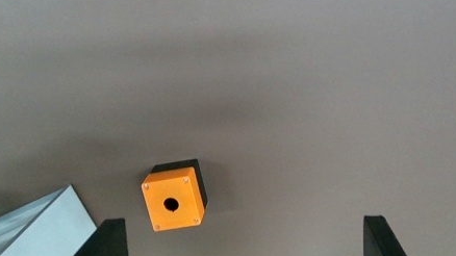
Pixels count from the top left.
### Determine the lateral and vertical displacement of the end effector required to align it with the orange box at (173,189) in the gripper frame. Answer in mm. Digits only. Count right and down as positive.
-127, 149

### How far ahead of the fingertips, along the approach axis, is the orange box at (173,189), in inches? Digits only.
16

